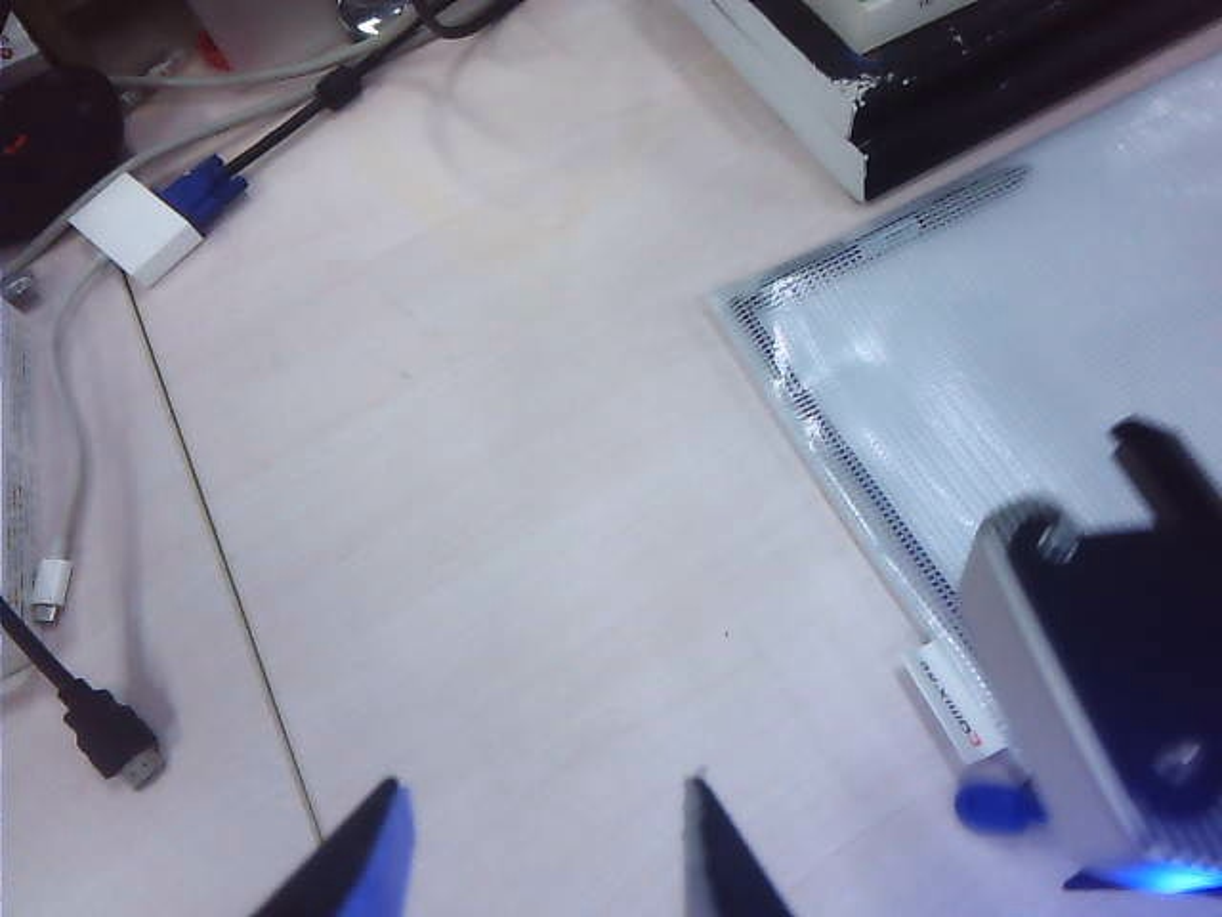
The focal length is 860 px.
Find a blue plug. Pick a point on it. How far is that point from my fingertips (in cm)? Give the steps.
Where the fingertips would meet: pixel (542, 808), depth ≈ 9.5 cm
Blue plug: pixel (207, 191), depth ≈ 44.4 cm
Forward = object depth − fingertip depth = 44.4 − 9.5 = 34.9 cm
Right of the fingertips ≈ -20.4 cm
Down from the fingertips ≈ -17.5 cm
Straight-line distance = √(forward² + right² + down²) = √(34.9² + (-20.4)² + (-17.5)²) = 44.1 cm
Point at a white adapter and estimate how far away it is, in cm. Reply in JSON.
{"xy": [140, 228], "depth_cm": 43.5}
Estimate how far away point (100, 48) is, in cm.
49.7
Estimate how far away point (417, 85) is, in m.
0.48
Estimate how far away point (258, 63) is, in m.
0.49
